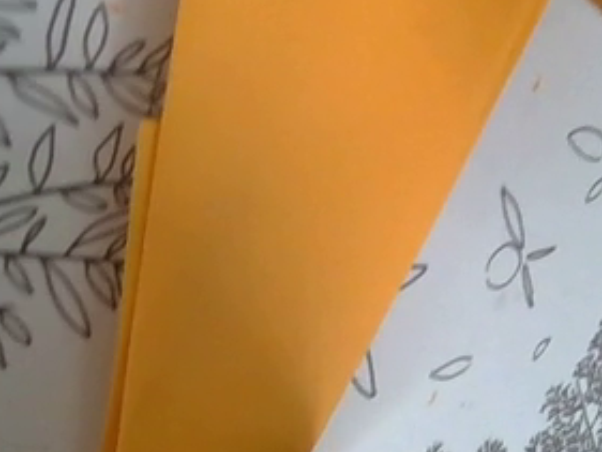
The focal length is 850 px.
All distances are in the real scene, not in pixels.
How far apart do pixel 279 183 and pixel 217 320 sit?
14 mm

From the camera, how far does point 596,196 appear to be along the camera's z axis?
0.120m

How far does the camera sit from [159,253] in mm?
76

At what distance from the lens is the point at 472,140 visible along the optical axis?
0.099 meters

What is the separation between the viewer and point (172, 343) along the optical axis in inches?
3.10

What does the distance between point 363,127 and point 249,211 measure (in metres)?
0.015

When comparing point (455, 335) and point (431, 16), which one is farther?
point (455, 335)

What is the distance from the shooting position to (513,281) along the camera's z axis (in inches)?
4.49

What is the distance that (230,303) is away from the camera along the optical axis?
0.081 m

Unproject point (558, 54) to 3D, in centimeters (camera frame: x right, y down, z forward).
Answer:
(3.2, -2.1, 10.5)

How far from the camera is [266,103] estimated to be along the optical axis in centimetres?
7.7

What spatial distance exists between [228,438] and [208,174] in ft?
0.091

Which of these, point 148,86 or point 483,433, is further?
point 483,433

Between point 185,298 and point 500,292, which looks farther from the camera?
point 500,292

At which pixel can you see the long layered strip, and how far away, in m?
(307, 133), 0.080 m

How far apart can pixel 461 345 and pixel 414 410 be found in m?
0.010

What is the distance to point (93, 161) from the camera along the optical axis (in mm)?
71

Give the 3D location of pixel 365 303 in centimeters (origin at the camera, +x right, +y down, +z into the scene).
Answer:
(0.7, 0.8, 9.4)
